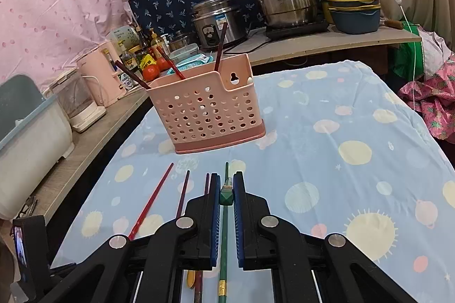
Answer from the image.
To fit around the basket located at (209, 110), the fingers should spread eighteen centimetres.
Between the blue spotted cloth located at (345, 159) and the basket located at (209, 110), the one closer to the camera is the blue spotted cloth.
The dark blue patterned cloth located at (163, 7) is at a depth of one hundred twenty-one centimetres.
